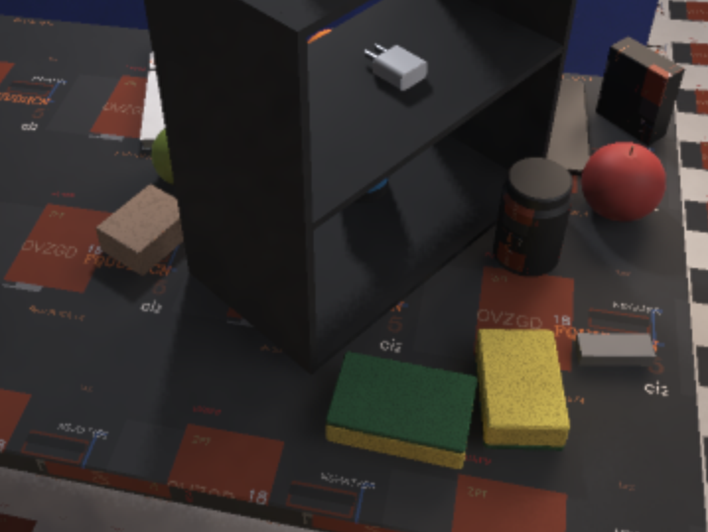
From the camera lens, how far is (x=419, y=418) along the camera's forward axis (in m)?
0.789

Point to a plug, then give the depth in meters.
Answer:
(397,66), 0.821 meters

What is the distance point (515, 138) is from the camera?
98.3 cm

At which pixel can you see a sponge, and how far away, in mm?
(521, 391), 804 mm

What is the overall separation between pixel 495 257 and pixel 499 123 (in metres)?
0.146

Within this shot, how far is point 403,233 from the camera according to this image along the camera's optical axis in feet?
3.133

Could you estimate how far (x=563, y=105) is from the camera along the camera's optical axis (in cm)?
108.8

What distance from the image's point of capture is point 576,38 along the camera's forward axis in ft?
4.733

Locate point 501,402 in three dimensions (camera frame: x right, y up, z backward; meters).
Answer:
(0.117, -0.108, -0.796)

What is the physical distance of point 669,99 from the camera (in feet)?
3.342

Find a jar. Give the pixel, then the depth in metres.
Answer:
(533,217), 0.865 metres

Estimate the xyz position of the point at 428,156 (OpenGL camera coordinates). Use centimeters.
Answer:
(7.9, 11.6, -103.0)

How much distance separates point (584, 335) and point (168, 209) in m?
0.403

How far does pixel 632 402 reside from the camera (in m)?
0.838

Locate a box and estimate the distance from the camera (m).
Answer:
[639, 89], 1.023 m

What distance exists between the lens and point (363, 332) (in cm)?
88.3

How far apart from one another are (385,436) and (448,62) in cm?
32.7

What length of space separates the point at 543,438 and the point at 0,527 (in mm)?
964
